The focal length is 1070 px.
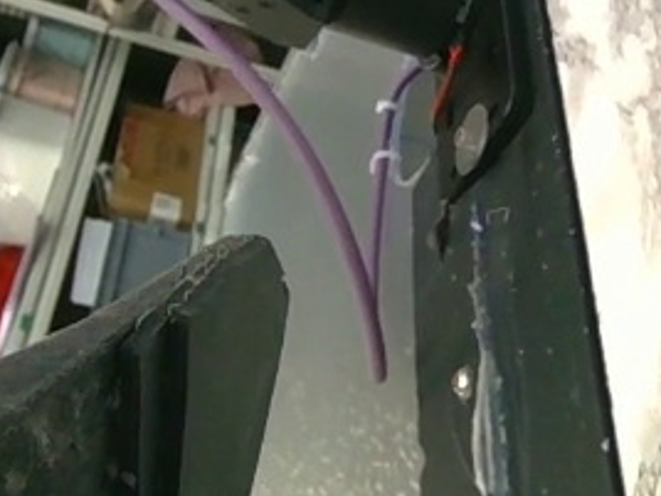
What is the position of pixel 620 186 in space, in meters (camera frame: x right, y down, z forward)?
(0.089, -0.018, 0.323)

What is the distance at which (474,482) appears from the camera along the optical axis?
37.3cm

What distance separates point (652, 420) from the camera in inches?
11.03

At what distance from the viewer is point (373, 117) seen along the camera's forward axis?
0.622 metres

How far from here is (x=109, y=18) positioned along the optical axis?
2.779 m

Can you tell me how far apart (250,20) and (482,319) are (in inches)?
6.44

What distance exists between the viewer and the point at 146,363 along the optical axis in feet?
0.364

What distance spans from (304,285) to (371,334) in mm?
182

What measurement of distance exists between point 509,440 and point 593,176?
0.092 metres

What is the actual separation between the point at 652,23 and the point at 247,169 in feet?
2.240

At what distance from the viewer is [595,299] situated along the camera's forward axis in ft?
1.095

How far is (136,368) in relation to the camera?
4.28 inches

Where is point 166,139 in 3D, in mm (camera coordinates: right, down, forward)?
(-390, -274, 2779)

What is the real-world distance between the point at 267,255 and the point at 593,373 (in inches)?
7.64

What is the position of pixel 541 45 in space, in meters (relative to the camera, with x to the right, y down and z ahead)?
(0.084, -0.080, 0.418)

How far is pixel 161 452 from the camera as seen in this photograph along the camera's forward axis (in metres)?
0.115

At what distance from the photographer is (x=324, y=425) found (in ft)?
1.868
